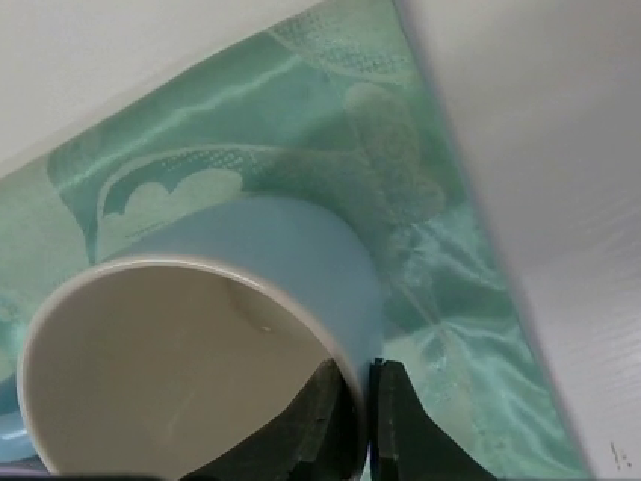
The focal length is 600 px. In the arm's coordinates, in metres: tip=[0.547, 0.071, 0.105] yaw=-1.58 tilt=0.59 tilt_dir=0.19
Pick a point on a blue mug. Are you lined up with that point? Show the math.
Blue mug: pixel (170, 348)
Where the gripper would land: (363, 374)
Error right in the image ≈ -0.065 m
Error up in the image ≈ -0.007 m (as if seen from straight overhead; perspective puts the point's pixel above the landing spot)
Image right, in the arm's axes = (cos(yaw), sin(yaw)) = (cos(-1.58), sin(-1.58)) = (-0.009, -1.000)
Image up, in the arm's axes = (-sin(yaw), cos(yaw)) = (1.000, -0.009)
Move = error right × image right + error up × image up = -0.065 × (-0.009, -1.000) + (-0.007) × (1.000, -0.009) = (-0.006, 0.065) m
Goal = tip + move = (0.547, 0.071) + (-0.006, 0.065) = (0.541, 0.136) m
Distance to move = √((-0.006)² + 0.065²) = 0.065 m
Lined up (within 0.02 m)? 0.065 ≥ 0.02, so no
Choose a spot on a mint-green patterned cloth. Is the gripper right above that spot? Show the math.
Mint-green patterned cloth: pixel (318, 112)
Where the gripper would land: (363, 374)
Error right in the image ≈ -0.029 m
Error up in the image ≈ 0.063 m
Image right, in the arm's axes = (cos(yaw), sin(yaw)) = (cos(-1.58), sin(-1.58)) = (-0.009, -1.000)
Image up, in the arm's axes = (-sin(yaw), cos(yaw)) = (1.000, -0.009)
Move = error right × image right + error up × image up = -0.029 × (-0.009, -1.000) + 0.063 × (1.000, -0.009) = (0.063, 0.028) m
Goal = tip + move = (0.547, 0.071) + (0.063, 0.028) = (0.610, 0.099) m
Distance to move = √(0.063² + 0.028²) = 0.069 m
Lined up (within 0.02 m)? 0.069 ≥ 0.02, so no
